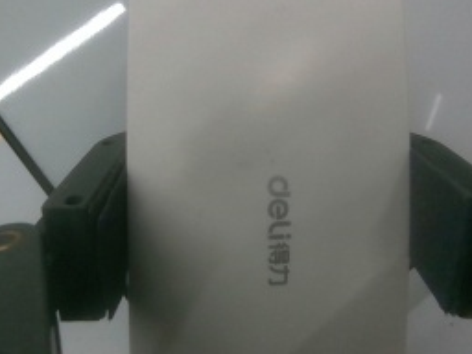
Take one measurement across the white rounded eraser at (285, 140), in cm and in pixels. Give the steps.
Real span ≈ 5.8 cm
Opposite edges: (128, 140), (408, 140)
Span in the image = 408 - 128 = 280 px
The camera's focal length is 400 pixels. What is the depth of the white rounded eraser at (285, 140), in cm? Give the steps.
Distance = focal length * real span / span in the image = 400 * 5.8 / 280 = 8.3 cm
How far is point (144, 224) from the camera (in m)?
0.080
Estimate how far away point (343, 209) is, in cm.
8.1
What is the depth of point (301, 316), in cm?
8.0
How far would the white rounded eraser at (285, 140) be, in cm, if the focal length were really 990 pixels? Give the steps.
Distance = focal length * real span / span in the image = 990 * 5.8 / 280 = 20.5 cm
